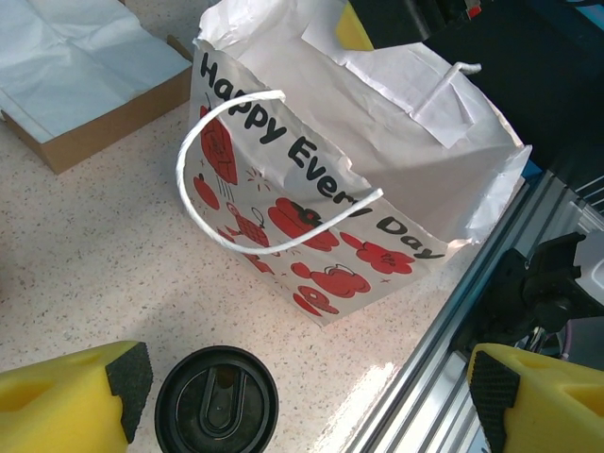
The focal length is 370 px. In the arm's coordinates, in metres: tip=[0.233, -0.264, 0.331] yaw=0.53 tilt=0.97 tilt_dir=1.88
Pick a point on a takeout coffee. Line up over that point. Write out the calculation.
Takeout coffee: at (215, 400)
Where the gripper would land: (223, 391)
Error right in the image ≈ -0.005 m
Error up in the image ≈ -0.006 m
Image right, in the arm's axes = (cos(yaw), sin(yaw)) = (cos(0.53), sin(0.53)) = (0.863, 0.506)
Image up, in the arm's axes = (-sin(yaw), cos(yaw)) = (-0.506, 0.863)
Move = error right × image right + error up × image up = -0.005 × (0.863, 0.506) + (-0.006) × (-0.506, 0.863) = (-0.001, -0.008) m
Goal = tip + move = (0.233, -0.264) + (-0.001, -0.008) = (0.232, -0.272) m
Distance to move = √((-0.001)² + (-0.008)²) = 0.008 m
Lined up to begin with (within 0.02 m)? 0.008 < 0.02, so yes
